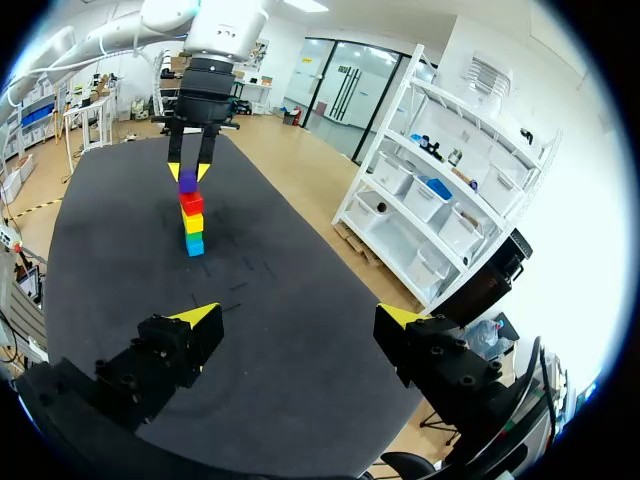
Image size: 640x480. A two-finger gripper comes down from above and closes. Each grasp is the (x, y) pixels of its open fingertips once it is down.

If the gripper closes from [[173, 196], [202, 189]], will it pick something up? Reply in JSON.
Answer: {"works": true}

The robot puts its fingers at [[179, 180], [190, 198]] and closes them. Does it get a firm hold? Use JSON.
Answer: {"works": true}

